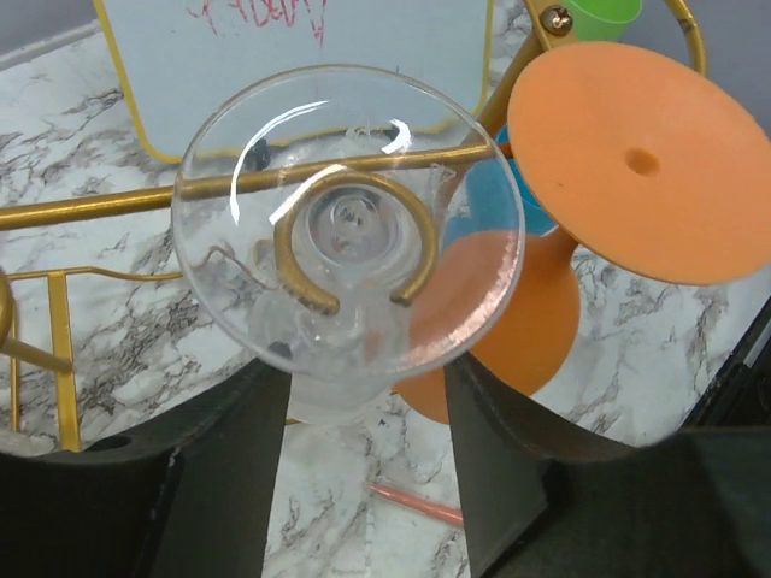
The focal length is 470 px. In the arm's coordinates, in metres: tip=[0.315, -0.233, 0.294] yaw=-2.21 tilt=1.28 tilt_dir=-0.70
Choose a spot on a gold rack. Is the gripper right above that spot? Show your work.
Gold rack: pixel (552, 21)
Where the gripper would land: (368, 354)
Error right in the picture ≈ 0.042 m
Error up in the picture ≈ 0.082 m
Picture right, in the arm's axes = (cos(yaw), sin(yaw)) = (cos(-2.21), sin(-2.21)) = (-0.597, -0.803)
Picture up, in the arm's axes = (-sin(yaw), cos(yaw)) = (0.803, -0.597)
Move = error right × picture right + error up × picture up = 0.042 × (-0.597, -0.803) + 0.082 × (0.803, -0.597) = (0.041, -0.083) m
Goal = tip + move = (0.315, -0.233) + (0.041, -0.083) = (0.356, -0.316) m
Distance to move = √(0.041² + (-0.083)²) = 0.093 m
Lined up (within 0.02 m)? 0.093 ≥ 0.02, so no
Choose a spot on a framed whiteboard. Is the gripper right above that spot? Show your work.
Framed whiteboard: pixel (186, 54)
Where the gripper would land: (368, 354)
Error right in the picture ≈ -0.132 m
Error up in the picture ≈ 0.298 m
Picture right, in the arm's axes = (cos(yaw), sin(yaw)) = (cos(-2.21), sin(-2.21)) = (-0.597, -0.803)
Picture up, in the arm's axes = (-sin(yaw), cos(yaw)) = (0.803, -0.597)
Move = error right × picture right + error up × picture up = -0.132 × (-0.597, -0.803) + 0.298 × (0.803, -0.597) = (0.318, -0.072) m
Goal = tip + move = (0.315, -0.233) + (0.318, -0.072) = (0.633, -0.305) m
Distance to move = √(0.318² + (-0.072)²) = 0.326 m
Lined up (within 0.02 m)? 0.326 ≥ 0.02, so no
